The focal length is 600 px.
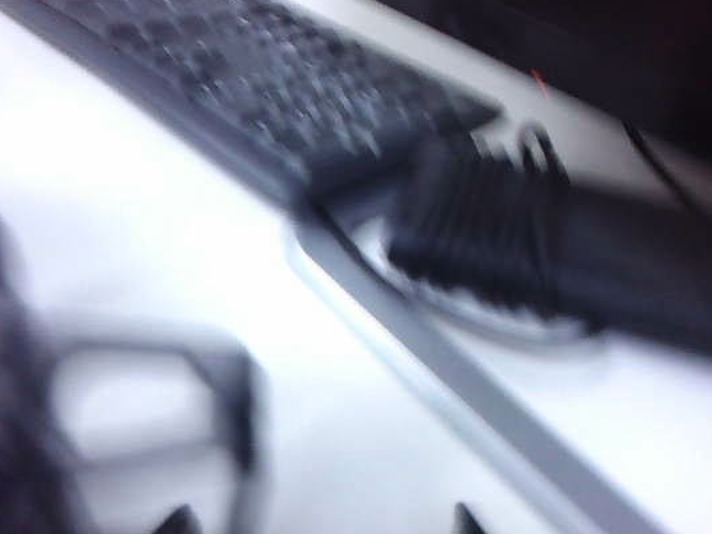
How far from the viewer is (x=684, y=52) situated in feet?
0.463

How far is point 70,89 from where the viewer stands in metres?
0.319

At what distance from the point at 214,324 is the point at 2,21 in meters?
0.287

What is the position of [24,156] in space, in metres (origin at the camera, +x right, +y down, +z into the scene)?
(-0.141, -0.047, 0.268)

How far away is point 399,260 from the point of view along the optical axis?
218mm

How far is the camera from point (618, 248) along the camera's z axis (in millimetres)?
206

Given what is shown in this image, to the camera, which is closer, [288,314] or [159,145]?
[288,314]

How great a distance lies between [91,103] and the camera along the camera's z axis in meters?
0.310

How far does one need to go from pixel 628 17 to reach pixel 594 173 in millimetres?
148

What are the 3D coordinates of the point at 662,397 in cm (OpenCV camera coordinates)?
(10.1, 4.3, 19.6)

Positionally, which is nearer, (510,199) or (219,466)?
(219,466)

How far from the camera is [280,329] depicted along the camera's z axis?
206 millimetres

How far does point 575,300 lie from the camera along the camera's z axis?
204 millimetres

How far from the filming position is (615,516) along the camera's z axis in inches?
6.29

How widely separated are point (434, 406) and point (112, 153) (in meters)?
0.185

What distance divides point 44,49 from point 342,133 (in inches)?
8.13

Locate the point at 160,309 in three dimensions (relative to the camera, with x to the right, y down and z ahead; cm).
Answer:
(-6.6, 1.4, 20.7)

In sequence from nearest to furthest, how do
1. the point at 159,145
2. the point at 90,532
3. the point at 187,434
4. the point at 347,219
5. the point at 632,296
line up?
the point at 90,532
the point at 187,434
the point at 632,296
the point at 347,219
the point at 159,145

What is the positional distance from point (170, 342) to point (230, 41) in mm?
186

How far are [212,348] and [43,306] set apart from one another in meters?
0.057

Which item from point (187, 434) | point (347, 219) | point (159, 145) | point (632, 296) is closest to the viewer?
point (187, 434)

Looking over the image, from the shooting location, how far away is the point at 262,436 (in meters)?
0.173

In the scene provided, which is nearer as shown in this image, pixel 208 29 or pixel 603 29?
pixel 603 29
